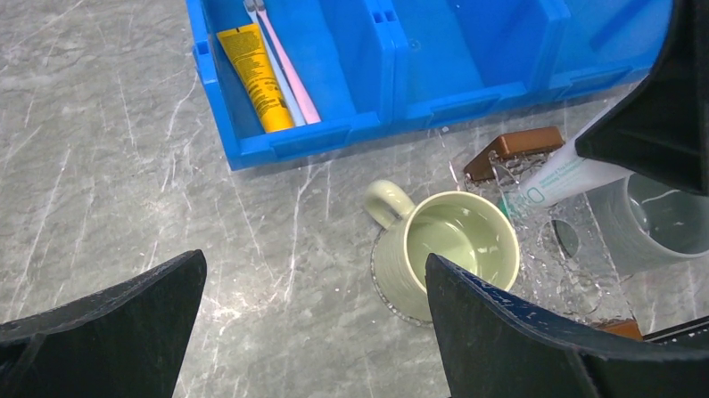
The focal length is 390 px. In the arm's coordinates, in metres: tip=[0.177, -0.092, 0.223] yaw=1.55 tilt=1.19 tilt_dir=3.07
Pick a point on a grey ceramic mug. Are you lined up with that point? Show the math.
Grey ceramic mug: pixel (652, 217)
Where the gripper would land, going straight down: (297, 304)
Error right in the image ≈ 0.354 m
Error up in the image ≈ 0.088 m
Image right, in the arm's axes = (cos(yaw), sin(yaw)) = (cos(1.55), sin(1.55)) = (0.021, 1.000)
Image up, in the arm's axes = (-sin(yaw), cos(yaw)) = (-1.000, 0.021)
Move = error right × image right + error up × image up = 0.354 × (0.021, 1.000) + 0.088 × (-1.000, 0.021) = (-0.081, 0.356) m
Target = tip + move = (0.177, -0.092) + (-0.081, 0.356) = (0.096, 0.264) m
Distance to move = √((-0.081)² + 0.356²) = 0.365 m
Lined up (within 0.02 m)? 0.365 ≥ 0.02, so no
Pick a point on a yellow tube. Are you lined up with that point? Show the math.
Yellow tube: pixel (240, 40)
Where the gripper would land, going straight down: (297, 304)
Error right in the image ≈ -0.070 m
Error up in the image ≈ 0.272 m
Image right, in the arm's axes = (cos(yaw), sin(yaw)) = (cos(1.55), sin(1.55)) = (0.021, 1.000)
Image up, in the arm's axes = (-sin(yaw), cos(yaw)) = (-1.000, 0.021)
Move = error right × image right + error up × image up = -0.070 × (0.021, 1.000) + 0.272 × (-1.000, 0.021) = (-0.273, -0.064) m
Target = tip + move = (0.177, -0.092) + (-0.273, -0.064) = (-0.096, -0.156) m
Distance to move = √((-0.273)² + (-0.064)²) = 0.280 m
Lined up (within 0.02 m)? 0.280 ≥ 0.02, so no
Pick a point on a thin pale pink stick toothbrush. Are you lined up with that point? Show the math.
Thin pale pink stick toothbrush: pixel (295, 82)
Where the gripper would land, going straight down: (297, 304)
Error right in the image ≈ -0.010 m
Error up in the image ≈ 0.226 m
Image right, in the arm's axes = (cos(yaw), sin(yaw)) = (cos(1.55), sin(1.55)) = (0.021, 1.000)
Image up, in the arm's axes = (-sin(yaw), cos(yaw)) = (-1.000, 0.021)
Move = error right × image right + error up × image up = -0.010 × (0.021, 1.000) + 0.226 × (-1.000, 0.021) = (-0.226, -0.005) m
Target = tip + move = (0.177, -0.092) + (-0.226, -0.005) = (-0.049, -0.097) m
Distance to move = √((-0.226)² + (-0.005)²) = 0.226 m
Lined up (within 0.02 m)? 0.226 ≥ 0.02, so no
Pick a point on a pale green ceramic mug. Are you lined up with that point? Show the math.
Pale green ceramic mug: pixel (455, 226)
Where the gripper would land, going straight down: (297, 304)
Error right in the image ≈ 0.149 m
Error up in the image ≈ 0.073 m
Image right, in the arm's axes = (cos(yaw), sin(yaw)) = (cos(1.55), sin(1.55)) = (0.021, 1.000)
Image up, in the arm's axes = (-sin(yaw), cos(yaw)) = (-1.000, 0.021)
Move = error right × image right + error up × image up = 0.149 × (0.021, 1.000) + 0.073 × (-1.000, 0.021) = (-0.070, 0.151) m
Target = tip + move = (0.177, -0.092) + (-0.070, 0.151) = (0.107, 0.059) m
Distance to move = √((-0.070)² + 0.151²) = 0.166 m
Lined up (within 0.02 m)? 0.166 ≥ 0.02, so no
